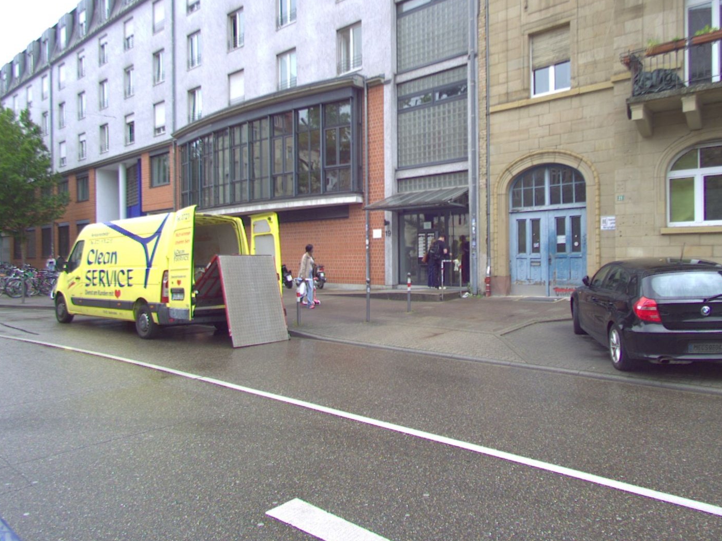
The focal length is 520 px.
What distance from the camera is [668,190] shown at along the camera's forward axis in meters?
11.7

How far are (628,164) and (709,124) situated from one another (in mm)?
1802

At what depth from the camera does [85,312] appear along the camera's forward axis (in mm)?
12321

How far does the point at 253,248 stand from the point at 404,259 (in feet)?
26.6

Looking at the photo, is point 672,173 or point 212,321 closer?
point 212,321

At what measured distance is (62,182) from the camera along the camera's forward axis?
38.5 m

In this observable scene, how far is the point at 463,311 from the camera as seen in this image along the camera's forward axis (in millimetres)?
12467

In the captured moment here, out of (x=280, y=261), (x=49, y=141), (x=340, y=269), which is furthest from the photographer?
(x=49, y=141)

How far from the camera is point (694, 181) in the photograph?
1161cm

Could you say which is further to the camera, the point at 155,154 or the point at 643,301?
the point at 155,154

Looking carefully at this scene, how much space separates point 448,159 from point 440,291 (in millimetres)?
4223

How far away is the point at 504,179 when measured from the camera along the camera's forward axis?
1471cm

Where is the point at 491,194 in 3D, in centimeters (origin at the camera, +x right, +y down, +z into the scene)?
(385, -218, 1498)

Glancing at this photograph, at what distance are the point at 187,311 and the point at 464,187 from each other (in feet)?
32.0

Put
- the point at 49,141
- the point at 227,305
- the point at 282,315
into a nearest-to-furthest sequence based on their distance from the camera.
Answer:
the point at 227,305
the point at 282,315
the point at 49,141

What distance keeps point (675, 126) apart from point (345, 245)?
11187mm

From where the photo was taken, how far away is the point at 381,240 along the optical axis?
18.0 meters

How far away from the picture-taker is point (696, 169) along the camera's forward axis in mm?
11296

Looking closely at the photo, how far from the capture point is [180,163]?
27.2m

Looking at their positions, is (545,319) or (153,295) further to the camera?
(545,319)

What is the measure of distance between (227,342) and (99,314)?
12.2 feet

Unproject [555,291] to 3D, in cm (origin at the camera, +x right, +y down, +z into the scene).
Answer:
(542, 56, 1410)

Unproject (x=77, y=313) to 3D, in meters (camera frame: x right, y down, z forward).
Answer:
(-6.70, 0.98, 12.66)
